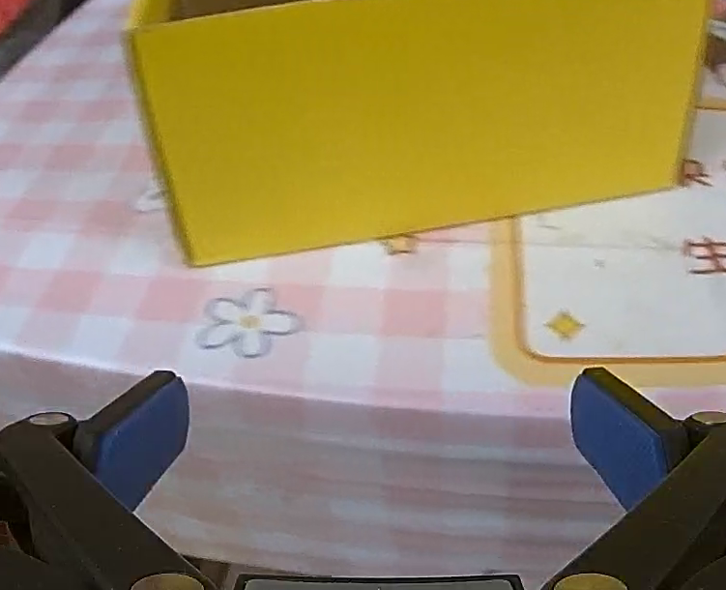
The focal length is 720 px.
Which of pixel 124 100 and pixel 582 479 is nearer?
pixel 582 479

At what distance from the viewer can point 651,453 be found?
0.105 meters

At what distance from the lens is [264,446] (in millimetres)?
284

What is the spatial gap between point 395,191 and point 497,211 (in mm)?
50

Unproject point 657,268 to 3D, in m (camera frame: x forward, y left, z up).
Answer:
(0.296, -0.128, 0.009)

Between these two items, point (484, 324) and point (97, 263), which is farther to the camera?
point (97, 263)

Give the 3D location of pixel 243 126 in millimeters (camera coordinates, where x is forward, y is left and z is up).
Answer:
(268, 46, 64)

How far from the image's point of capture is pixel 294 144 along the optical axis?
278mm

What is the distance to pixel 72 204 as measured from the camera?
0.357m

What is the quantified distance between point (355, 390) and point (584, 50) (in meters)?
0.160

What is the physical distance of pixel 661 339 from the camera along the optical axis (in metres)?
0.269

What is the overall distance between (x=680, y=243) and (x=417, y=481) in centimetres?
15.8

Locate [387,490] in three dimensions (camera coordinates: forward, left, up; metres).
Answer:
(0.284, -0.009, -0.079)

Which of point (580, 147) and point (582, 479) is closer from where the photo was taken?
point (582, 479)

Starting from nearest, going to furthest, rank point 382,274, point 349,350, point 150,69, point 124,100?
point 150,69 < point 349,350 < point 382,274 < point 124,100

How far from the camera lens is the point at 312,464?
0.284 metres

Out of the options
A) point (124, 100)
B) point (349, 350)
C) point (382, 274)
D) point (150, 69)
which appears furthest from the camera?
point (124, 100)

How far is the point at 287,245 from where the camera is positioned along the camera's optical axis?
31.4 cm

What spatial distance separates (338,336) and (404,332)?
2.6 centimetres

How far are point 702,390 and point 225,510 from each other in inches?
8.22

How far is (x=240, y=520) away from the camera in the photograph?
318 mm

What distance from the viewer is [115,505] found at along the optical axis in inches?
3.05

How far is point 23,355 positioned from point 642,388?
0.824 feet
